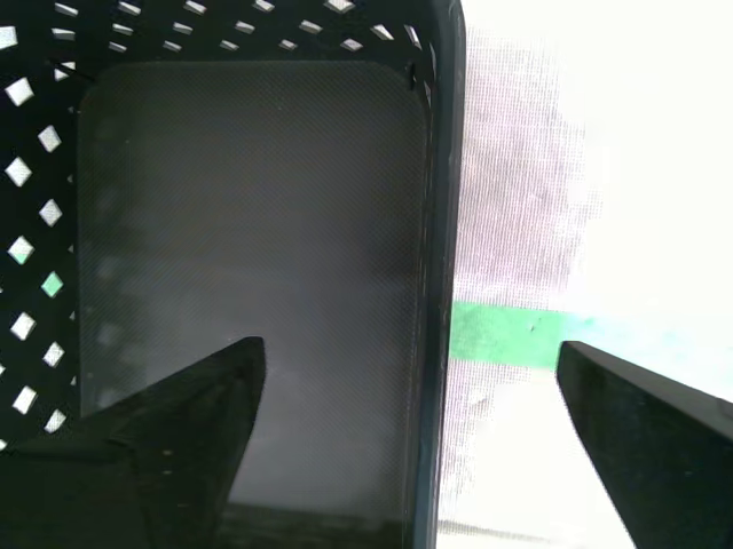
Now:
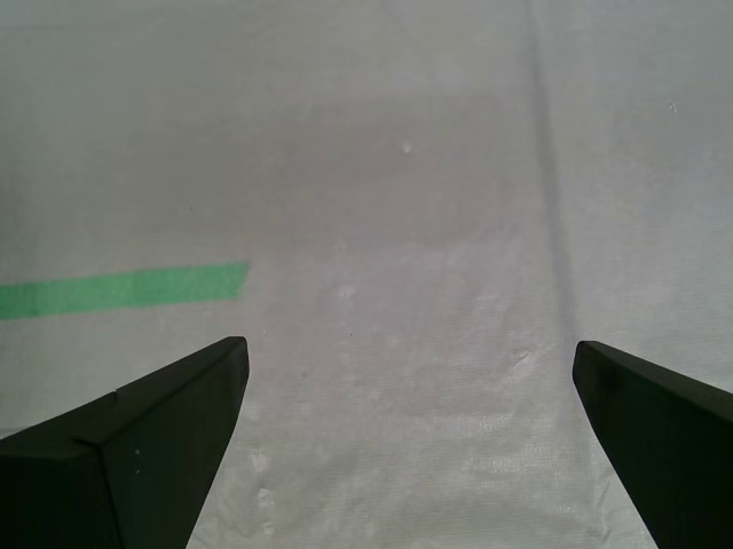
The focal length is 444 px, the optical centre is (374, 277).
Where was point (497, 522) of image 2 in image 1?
out of view
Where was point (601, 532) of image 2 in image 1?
out of view
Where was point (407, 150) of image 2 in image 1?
out of view
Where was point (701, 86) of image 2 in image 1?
out of view
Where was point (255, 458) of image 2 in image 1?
out of view
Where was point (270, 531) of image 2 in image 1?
out of view
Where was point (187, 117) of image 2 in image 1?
out of view
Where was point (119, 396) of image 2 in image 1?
on the gripper
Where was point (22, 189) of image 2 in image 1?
[566, 145]
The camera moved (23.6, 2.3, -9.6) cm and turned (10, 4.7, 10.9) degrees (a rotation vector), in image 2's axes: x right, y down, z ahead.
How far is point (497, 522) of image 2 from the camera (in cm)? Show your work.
In image 1: out of view, so can't triangulate
Depth ≈ 21.8 cm
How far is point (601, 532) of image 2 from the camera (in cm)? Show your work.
In image 1: out of view, so can't triangulate
Depth ≈ 21.6 cm
